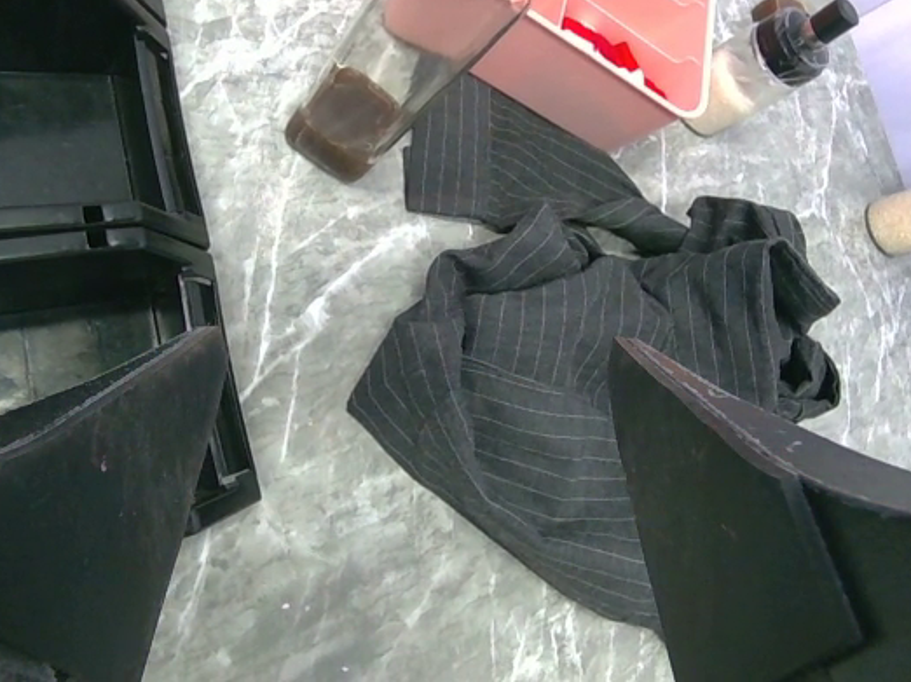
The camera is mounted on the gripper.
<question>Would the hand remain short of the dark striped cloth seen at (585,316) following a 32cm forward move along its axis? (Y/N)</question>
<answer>N</answer>
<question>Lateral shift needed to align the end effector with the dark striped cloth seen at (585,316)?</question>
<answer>Right: 0.086m</answer>
